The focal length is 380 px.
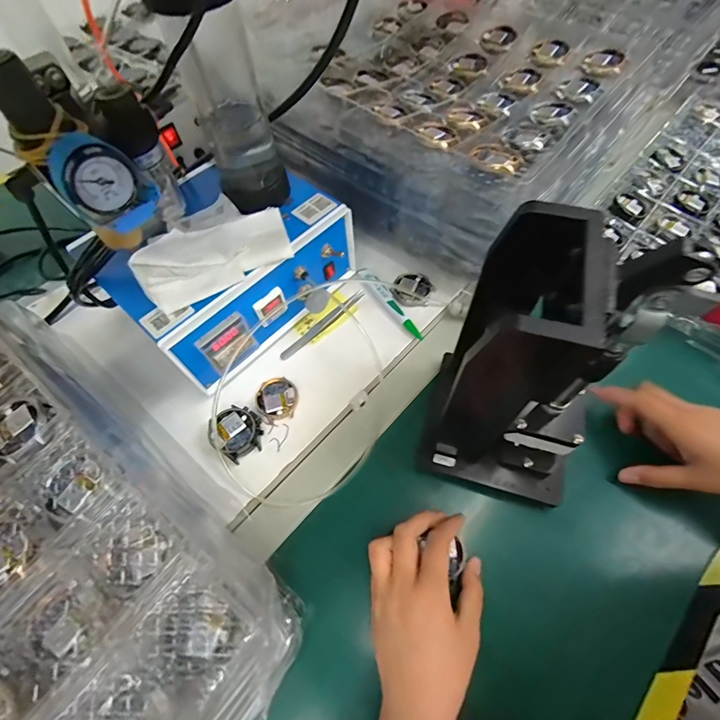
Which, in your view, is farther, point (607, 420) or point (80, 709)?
point (607, 420)

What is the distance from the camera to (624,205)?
0.490 metres

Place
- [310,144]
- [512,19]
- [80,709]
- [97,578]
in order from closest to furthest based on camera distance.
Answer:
[80,709] → [97,578] → [310,144] → [512,19]

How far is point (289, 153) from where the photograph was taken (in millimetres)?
491

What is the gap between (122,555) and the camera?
247mm

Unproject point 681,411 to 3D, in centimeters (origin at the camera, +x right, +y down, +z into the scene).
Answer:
(28.3, 4.5, 33.4)

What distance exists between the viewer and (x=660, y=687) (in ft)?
0.950

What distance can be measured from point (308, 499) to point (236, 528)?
6.8cm

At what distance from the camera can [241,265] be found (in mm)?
347

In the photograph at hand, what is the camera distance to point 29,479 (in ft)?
0.888

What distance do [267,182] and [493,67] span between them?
32.7 cm

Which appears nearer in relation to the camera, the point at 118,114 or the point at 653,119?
the point at 118,114

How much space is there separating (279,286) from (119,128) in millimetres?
173

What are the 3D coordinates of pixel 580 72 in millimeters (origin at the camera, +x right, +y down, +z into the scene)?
(250, -326, 431)

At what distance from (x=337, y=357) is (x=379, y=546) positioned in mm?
200

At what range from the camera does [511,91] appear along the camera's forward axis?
437 millimetres

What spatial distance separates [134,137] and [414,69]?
1.179 feet

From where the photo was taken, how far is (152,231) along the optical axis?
1.172ft

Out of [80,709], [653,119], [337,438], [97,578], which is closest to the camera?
[80,709]

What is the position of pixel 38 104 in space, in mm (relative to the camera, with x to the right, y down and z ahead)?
(-204, -162, 241)

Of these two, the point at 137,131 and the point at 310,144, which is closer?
the point at 137,131

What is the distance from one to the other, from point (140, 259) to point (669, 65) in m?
0.816

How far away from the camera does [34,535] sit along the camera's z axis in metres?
0.256
